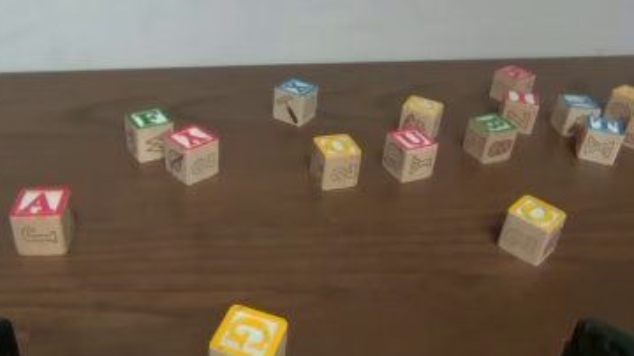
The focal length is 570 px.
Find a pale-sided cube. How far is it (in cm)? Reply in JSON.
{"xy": [39, 212], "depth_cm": 33.9}
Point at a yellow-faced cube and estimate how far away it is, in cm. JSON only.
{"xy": [250, 339], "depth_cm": 27.0}
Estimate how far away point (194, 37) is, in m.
0.606
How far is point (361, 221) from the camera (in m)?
0.405
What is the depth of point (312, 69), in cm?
63.6
